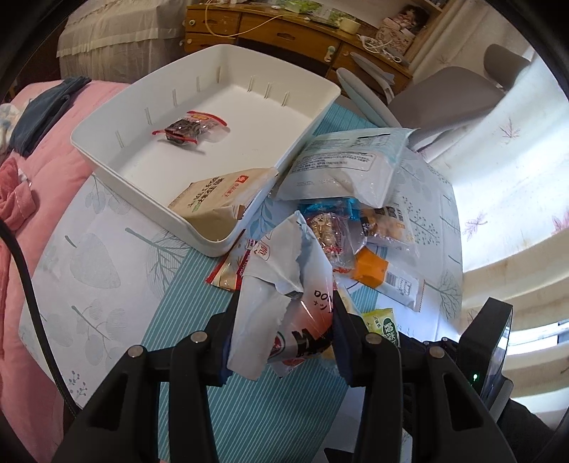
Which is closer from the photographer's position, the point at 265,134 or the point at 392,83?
the point at 265,134

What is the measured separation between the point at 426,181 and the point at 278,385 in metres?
0.465

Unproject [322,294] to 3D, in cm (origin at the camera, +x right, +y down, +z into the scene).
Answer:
(1.9, 2.5, 10.1)

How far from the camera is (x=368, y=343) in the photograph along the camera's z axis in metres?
0.073

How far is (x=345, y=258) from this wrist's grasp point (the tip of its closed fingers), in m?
0.122

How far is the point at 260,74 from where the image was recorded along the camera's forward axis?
0.998 feet

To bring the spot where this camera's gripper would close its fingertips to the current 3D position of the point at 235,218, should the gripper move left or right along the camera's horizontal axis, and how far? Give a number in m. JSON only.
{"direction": "left", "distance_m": 0.032}

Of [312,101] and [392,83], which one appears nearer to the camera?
[312,101]

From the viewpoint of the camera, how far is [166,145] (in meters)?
0.256

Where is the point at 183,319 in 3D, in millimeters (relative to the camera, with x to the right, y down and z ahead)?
(-99, 77, 192)

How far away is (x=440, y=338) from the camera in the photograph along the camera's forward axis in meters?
0.262

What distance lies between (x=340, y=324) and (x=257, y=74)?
1.327ft

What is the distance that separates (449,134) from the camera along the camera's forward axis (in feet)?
1.261

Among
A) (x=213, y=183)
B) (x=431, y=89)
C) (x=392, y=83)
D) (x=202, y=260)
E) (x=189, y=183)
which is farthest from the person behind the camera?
(x=392, y=83)

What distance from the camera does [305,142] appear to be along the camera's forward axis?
0.274m

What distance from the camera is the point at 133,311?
179 mm

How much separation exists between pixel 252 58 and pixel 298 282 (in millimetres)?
386

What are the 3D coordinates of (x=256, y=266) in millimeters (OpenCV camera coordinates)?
(-13, 12, 107)

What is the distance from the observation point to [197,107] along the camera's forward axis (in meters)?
0.298

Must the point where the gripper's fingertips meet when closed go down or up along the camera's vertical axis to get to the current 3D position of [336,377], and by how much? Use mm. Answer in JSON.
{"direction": "down", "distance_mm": 118}

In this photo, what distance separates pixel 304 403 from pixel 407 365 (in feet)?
0.587

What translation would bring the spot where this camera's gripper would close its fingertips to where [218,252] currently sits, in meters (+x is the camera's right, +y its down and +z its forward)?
(-0.061, -0.024, 0.071)

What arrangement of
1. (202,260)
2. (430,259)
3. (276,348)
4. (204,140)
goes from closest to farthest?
(276,348) < (202,260) < (204,140) < (430,259)

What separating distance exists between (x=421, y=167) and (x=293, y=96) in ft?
1.029

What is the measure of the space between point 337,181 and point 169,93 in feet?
0.964

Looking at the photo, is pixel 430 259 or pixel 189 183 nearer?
pixel 189 183

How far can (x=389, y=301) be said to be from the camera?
26.0 cm
